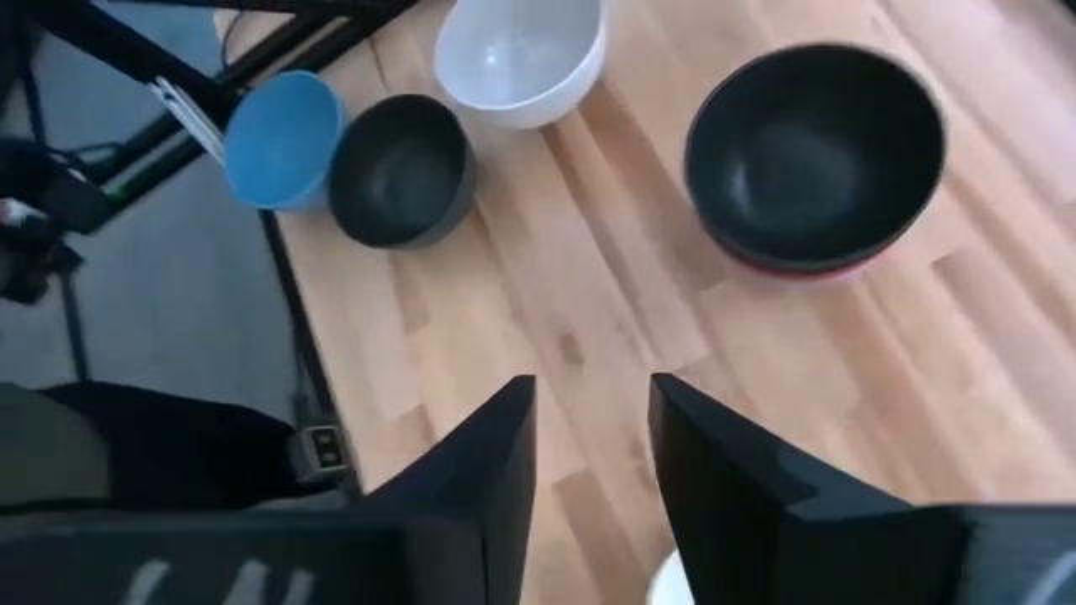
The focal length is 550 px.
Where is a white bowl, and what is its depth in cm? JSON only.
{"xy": [522, 47], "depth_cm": 55.6}
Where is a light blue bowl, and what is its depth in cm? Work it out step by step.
Position in the image: (290, 118)
Edge pixels: (265, 209), (300, 71)
Span in the image = sqrt((300 - 265)^2 + (209 - 71)^2) = 142 px
Physical span ≈ 15.1 cm
Distance from the camera = focal length * physical span / span in the image = 550 * 15.1 / 142 = 58.5 cm
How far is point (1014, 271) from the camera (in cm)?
40.6
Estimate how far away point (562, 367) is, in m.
0.502
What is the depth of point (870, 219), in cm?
38.6
